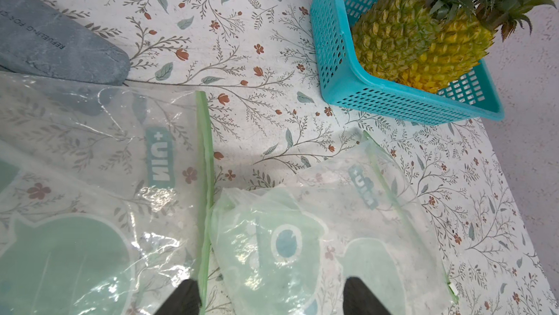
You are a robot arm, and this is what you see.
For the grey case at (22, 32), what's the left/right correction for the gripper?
0.227 m left
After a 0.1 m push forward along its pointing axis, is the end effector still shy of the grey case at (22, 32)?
yep
